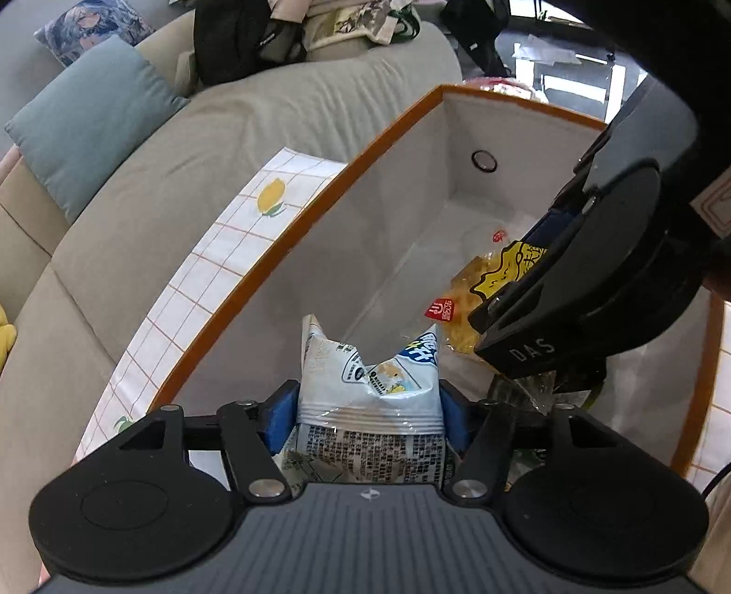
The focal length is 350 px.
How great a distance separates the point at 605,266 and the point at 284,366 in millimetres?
202

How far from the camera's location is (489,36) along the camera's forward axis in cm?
85.1

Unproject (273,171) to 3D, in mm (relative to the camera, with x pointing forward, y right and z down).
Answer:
(432, -124, -170)

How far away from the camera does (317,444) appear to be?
109mm

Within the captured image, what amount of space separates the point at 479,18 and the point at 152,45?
3.329ft

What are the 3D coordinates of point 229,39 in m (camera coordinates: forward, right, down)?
(0.636, -0.342, -0.646)

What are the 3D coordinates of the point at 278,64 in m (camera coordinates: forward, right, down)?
(0.697, -0.218, -0.578)

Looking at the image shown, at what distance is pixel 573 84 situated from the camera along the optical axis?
1237 mm

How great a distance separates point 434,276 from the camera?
0.275 metres

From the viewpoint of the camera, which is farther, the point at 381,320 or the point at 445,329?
the point at 381,320

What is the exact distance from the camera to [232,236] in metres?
0.384

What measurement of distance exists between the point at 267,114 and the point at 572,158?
50.4 cm

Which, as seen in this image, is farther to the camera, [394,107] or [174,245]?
[394,107]

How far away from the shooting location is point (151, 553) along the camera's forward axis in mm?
36

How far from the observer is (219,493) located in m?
0.054

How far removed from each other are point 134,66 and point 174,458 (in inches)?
42.40

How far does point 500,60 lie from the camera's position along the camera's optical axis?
3.132ft

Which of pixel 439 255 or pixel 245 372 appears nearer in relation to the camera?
pixel 245 372

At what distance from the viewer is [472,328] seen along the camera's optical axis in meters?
0.180

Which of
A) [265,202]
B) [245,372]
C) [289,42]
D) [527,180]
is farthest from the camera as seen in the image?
[289,42]

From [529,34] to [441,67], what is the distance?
123.1cm

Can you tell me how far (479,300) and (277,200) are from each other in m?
0.295

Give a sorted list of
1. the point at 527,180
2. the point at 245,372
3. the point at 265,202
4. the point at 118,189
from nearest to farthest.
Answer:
1. the point at 245,372
2. the point at 527,180
3. the point at 265,202
4. the point at 118,189
